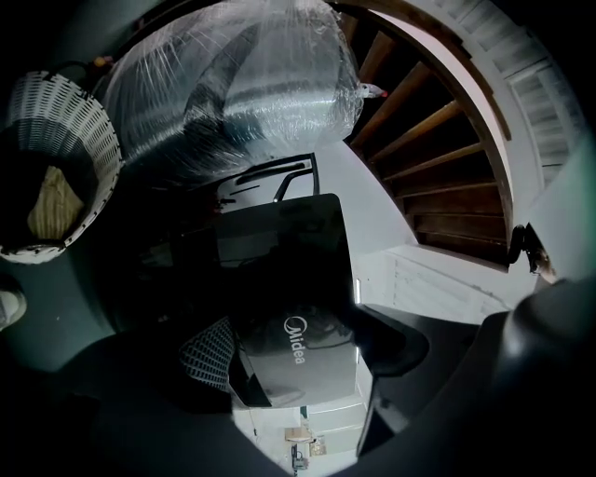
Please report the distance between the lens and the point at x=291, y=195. 105.7 centimeters
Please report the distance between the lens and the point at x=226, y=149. 39.5 centimeters
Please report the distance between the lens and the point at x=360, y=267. 369.7 centimeters
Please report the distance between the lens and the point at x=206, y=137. 30.8 centimeters
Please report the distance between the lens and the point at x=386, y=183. 145.9 centimeters
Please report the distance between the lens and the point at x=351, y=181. 151.8 centimeters
